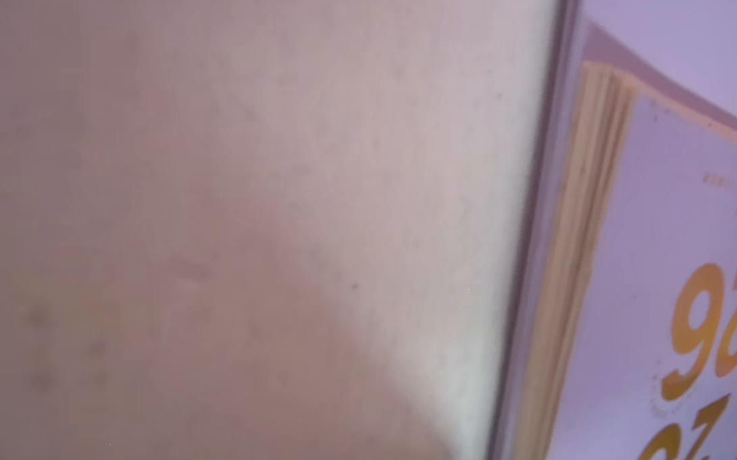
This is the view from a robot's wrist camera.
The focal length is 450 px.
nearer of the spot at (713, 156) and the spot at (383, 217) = spot at (383, 217)
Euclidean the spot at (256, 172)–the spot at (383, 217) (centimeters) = 2
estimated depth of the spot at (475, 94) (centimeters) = 7
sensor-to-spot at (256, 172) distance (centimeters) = 6
